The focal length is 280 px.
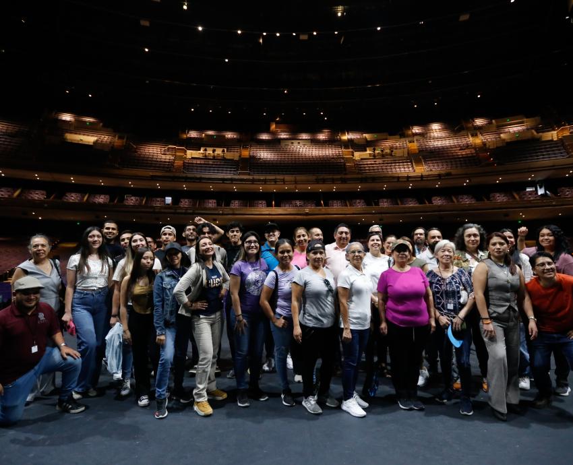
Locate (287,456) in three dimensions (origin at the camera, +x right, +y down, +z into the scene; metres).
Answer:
(0.01, 1.60, 1.96)

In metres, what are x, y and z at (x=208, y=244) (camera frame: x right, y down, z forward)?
(-0.78, 0.12, 2.77)

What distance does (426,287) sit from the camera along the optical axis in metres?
2.74

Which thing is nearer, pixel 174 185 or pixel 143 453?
pixel 143 453

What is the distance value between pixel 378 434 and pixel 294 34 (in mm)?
17485

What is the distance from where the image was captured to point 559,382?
9.63 ft

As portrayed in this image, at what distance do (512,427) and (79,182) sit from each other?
1683cm

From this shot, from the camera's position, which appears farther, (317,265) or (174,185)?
(174,185)

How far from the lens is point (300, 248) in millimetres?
3662

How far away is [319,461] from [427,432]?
39.3 inches

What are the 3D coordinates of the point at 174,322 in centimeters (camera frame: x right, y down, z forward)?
(-111, 89, 271)

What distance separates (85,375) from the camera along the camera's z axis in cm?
289

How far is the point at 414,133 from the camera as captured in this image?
56.4ft

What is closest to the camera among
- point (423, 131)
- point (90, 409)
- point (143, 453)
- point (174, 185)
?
point (143, 453)

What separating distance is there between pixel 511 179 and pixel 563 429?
14.6m

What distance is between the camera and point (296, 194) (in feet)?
50.5

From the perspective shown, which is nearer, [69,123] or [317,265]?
[317,265]

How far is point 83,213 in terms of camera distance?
1227 cm

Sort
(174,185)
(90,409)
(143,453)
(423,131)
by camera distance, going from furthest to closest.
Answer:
1. (423,131)
2. (174,185)
3. (90,409)
4. (143,453)

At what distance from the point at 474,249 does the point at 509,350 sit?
108cm

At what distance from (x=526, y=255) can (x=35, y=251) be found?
6.14m

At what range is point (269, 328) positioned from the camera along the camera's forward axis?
3.65 metres

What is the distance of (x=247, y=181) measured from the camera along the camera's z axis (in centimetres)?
1381
